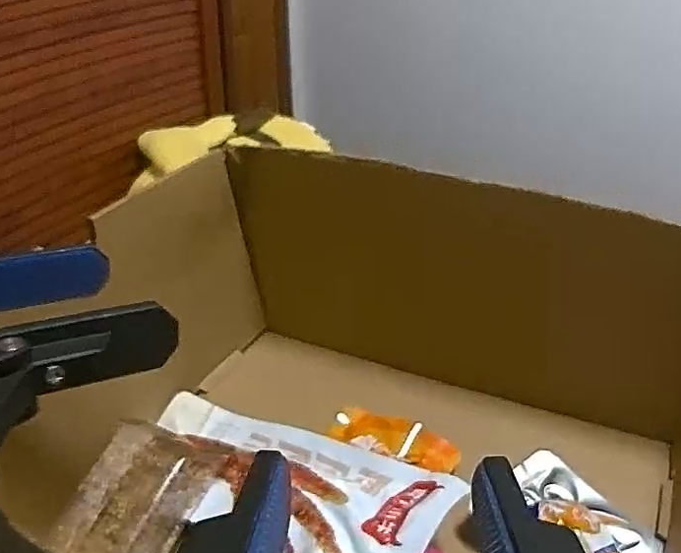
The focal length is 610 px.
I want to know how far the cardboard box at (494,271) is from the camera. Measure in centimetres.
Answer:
About 29.5 centimetres
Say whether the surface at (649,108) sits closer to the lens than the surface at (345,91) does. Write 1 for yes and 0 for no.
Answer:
1
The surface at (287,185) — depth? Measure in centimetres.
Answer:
About 33.5 centimetres
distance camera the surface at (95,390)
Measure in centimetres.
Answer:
About 27.6 centimetres
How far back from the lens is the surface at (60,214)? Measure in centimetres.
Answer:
About 88.7 centimetres
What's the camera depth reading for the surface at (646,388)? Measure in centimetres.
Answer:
About 27.7 centimetres
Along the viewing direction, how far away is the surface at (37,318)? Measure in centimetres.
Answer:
About 23.7 centimetres
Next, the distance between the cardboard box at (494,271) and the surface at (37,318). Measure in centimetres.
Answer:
About 21.5 centimetres
